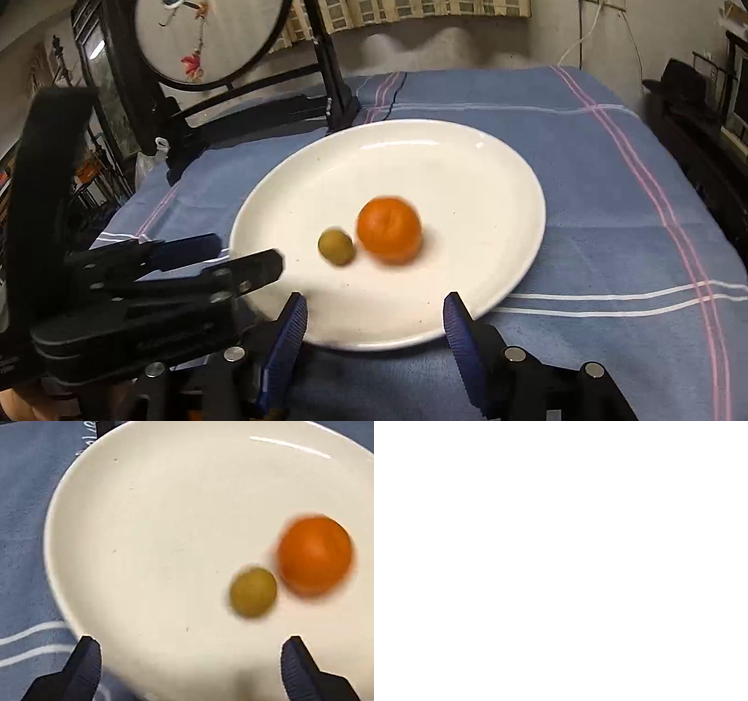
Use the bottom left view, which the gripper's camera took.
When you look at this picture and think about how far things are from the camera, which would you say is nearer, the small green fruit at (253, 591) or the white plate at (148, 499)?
small green fruit
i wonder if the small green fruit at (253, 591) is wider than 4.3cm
no
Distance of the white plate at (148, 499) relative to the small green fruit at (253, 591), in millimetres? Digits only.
103
